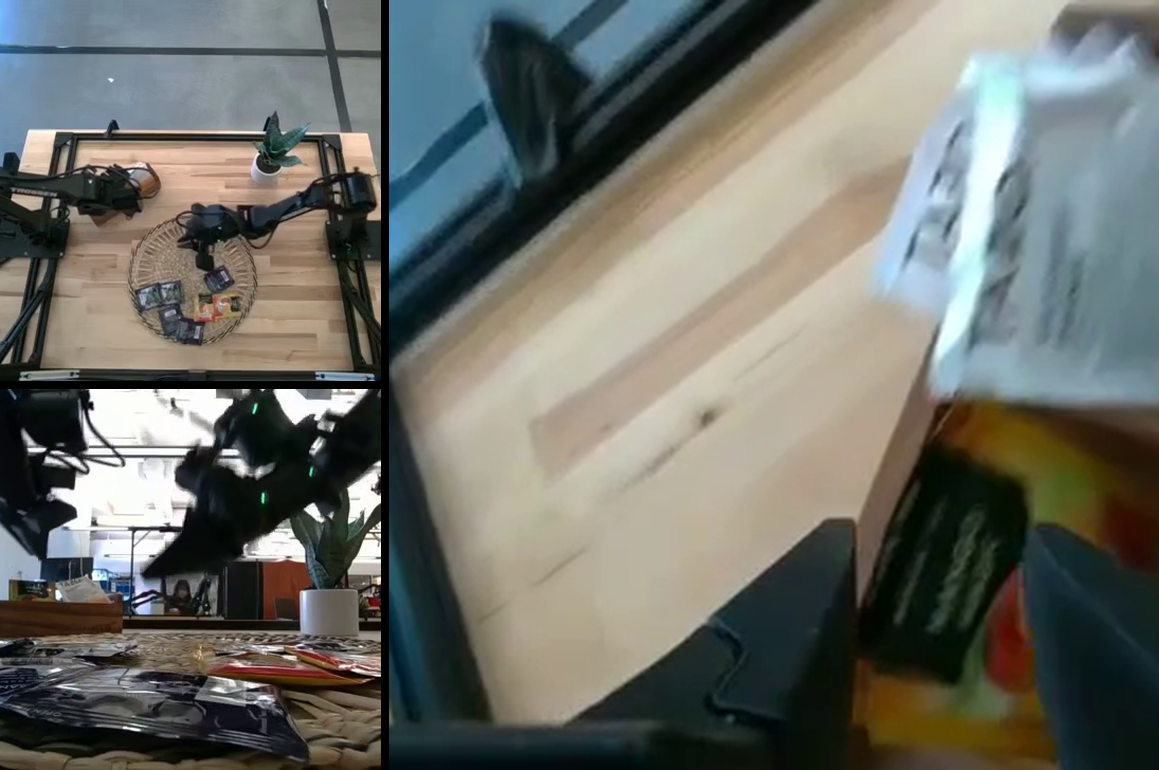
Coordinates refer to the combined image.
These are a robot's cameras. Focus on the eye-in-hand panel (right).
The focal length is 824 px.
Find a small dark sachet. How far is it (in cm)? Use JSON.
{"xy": [942, 568], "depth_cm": 16.2}
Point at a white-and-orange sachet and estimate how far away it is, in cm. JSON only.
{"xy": [1102, 223], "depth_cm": 15.5}
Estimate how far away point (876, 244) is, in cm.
25.8
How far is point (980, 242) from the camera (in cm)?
15.3
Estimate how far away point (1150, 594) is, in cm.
8.3
